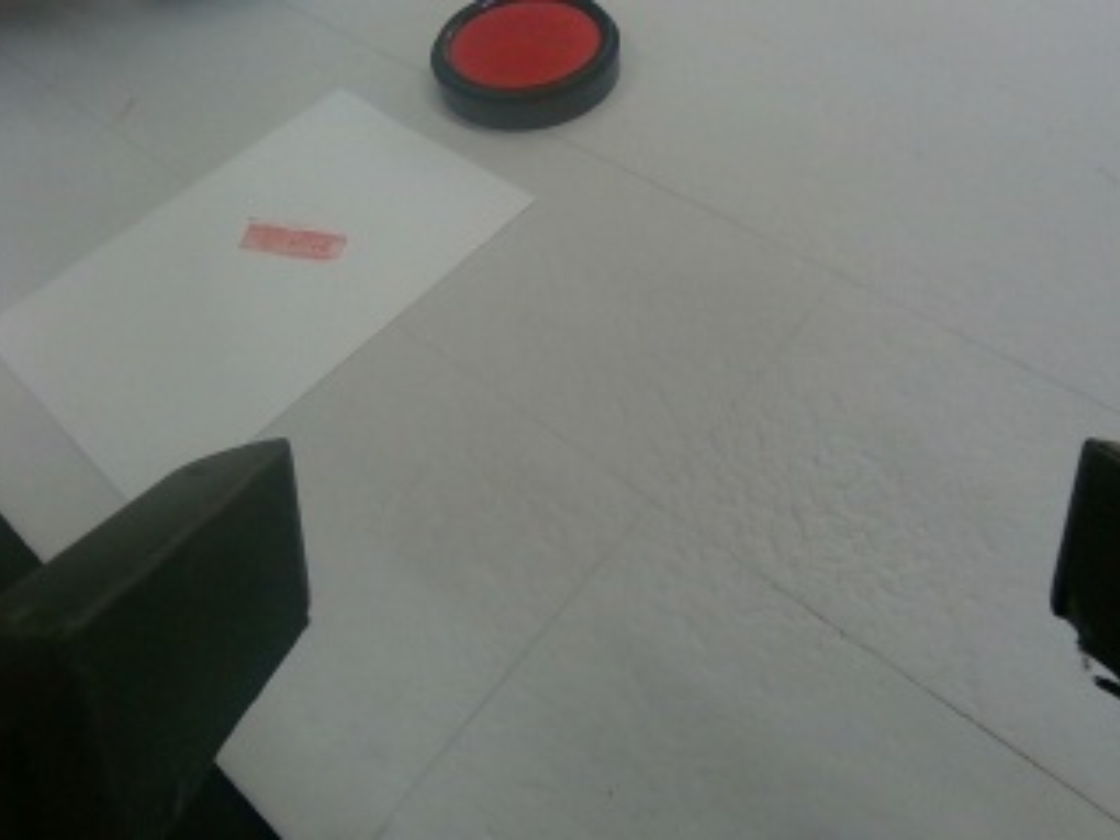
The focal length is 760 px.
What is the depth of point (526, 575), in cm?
18.4
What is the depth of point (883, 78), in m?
0.27
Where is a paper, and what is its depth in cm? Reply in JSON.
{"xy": [169, 344], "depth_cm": 22.9}
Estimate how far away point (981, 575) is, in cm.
17.6
